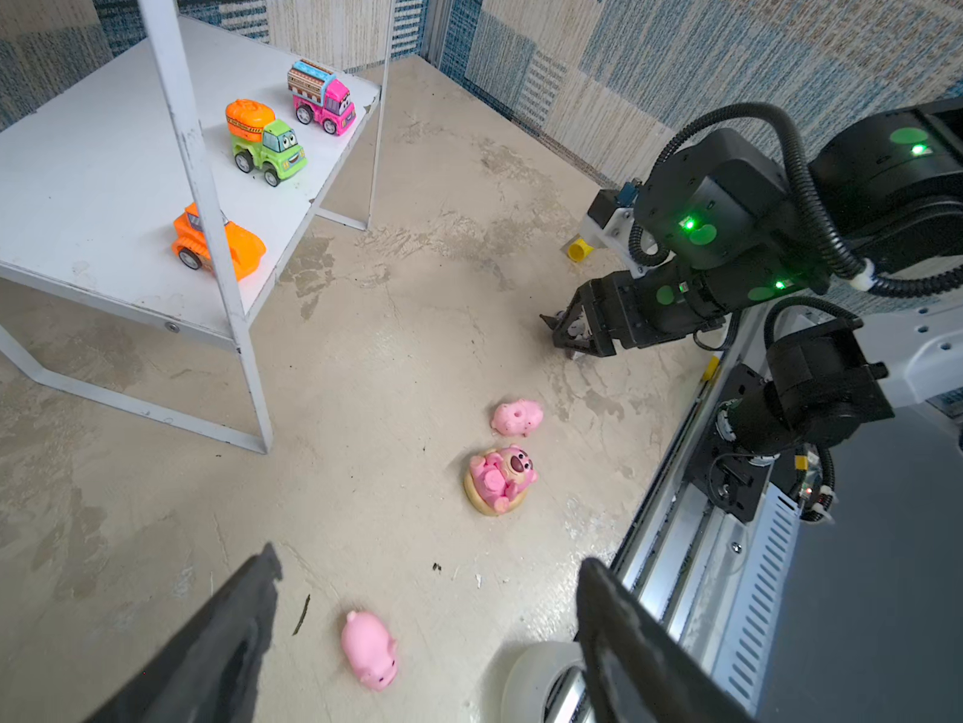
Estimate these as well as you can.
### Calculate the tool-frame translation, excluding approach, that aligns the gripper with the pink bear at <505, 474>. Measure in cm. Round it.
right by 7, down by 16

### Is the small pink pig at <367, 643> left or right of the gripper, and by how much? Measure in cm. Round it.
left by 4

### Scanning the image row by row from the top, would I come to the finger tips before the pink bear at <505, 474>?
no

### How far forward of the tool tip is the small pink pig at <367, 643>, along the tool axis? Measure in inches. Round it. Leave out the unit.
4

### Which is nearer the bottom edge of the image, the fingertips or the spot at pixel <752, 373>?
the fingertips

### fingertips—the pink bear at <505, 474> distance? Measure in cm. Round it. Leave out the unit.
27

